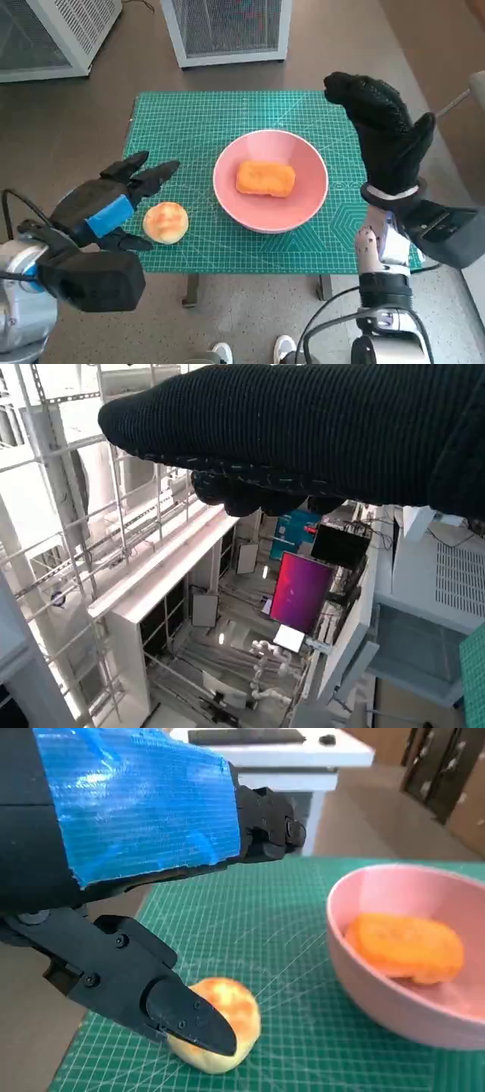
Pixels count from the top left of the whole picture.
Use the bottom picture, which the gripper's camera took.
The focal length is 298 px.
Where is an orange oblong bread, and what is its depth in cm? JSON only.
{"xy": [405, 947], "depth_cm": 27.7}
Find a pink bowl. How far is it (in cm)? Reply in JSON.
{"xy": [394, 1013], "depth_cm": 20.3}
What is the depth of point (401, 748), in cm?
285.7
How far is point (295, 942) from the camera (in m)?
0.36
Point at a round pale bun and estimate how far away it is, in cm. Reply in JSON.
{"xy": [242, 1015], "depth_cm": 23.7}
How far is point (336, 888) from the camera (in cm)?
27.7
